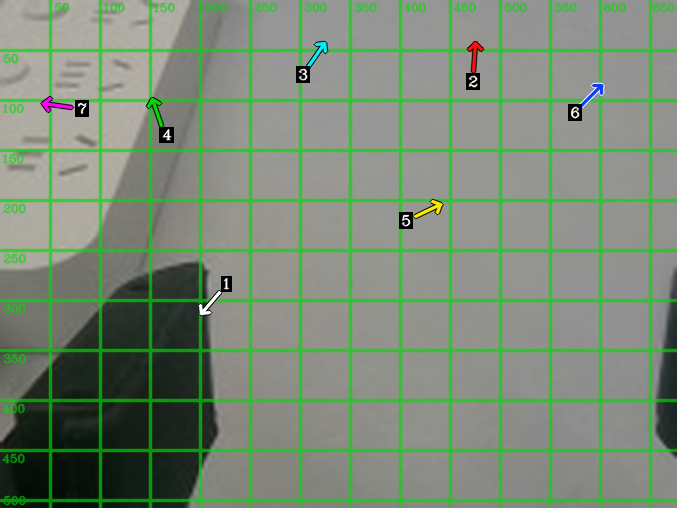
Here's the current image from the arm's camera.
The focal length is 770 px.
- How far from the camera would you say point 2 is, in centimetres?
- approx. 33.3 cm
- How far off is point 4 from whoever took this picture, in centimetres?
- approx. 24.0 cm
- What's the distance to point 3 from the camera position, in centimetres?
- approx. 33.0 cm
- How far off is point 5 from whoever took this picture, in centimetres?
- approx. 25.5 cm
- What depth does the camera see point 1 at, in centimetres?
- approx. 9.6 cm
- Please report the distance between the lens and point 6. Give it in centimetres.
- approx. 31.1 cm
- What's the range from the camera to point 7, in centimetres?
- approx. 23.7 cm
